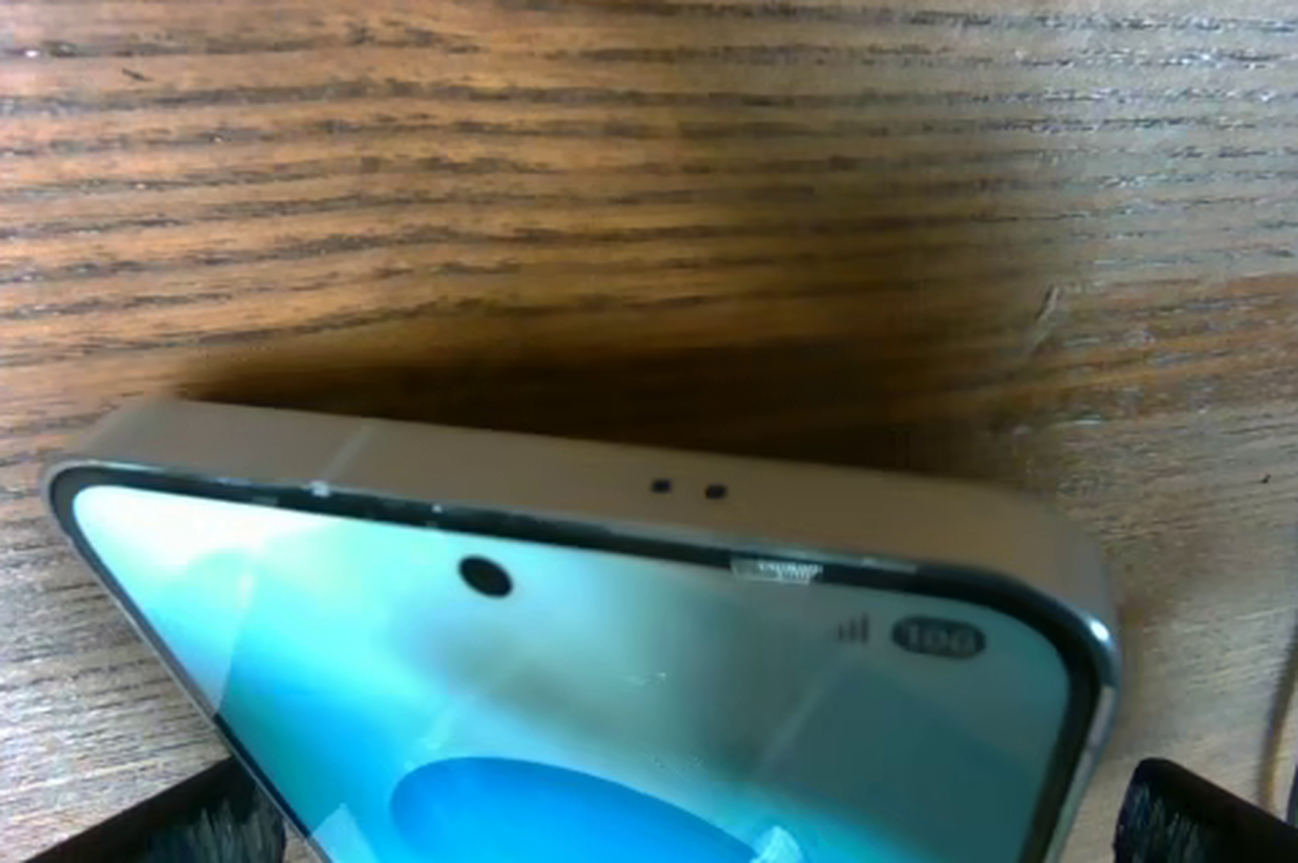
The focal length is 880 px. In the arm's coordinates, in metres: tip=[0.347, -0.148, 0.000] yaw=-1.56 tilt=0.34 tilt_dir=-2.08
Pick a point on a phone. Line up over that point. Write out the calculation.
Phone: pixel (658, 706)
Spot straight below the gripper: (701, 803)
Gap right in the image ≈ -0.008 m
Gap up in the image ≈ 0.031 m
Image right, in the arm's axes = (cos(yaw), sin(yaw)) = (cos(-1.56), sin(-1.56)) = (0.011, -1.000)
Image up, in the arm's axes = (-sin(yaw), cos(yaw)) = (1.000, 0.011)
Move = gap right · image right + gap up · image up = -0.008 · (0.011, -1.000) + 0.031 · (1.000, 0.011) = (0.031, 0.008) m
Target = tip + move = (0.347, -0.148) + (0.031, 0.008) = (0.378, -0.140) m
Distance to move = √(0.031² + 0.008²) = 0.032 m
Already lined up (within 0.02 m)? 0.032 ≥ 0.02, so no
